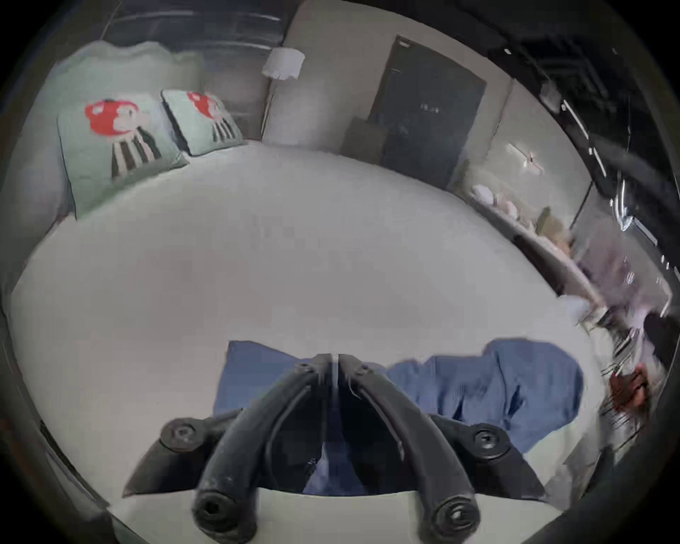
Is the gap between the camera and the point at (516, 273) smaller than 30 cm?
no

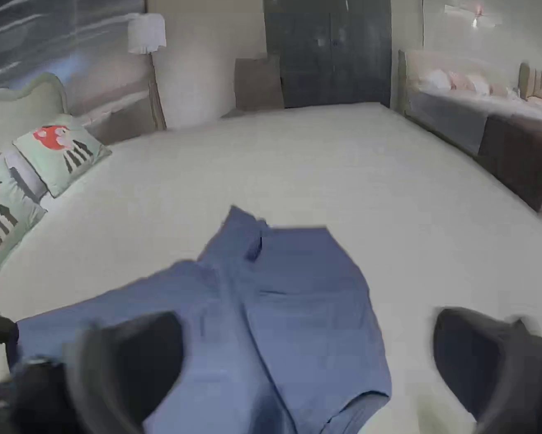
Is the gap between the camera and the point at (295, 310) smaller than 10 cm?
no

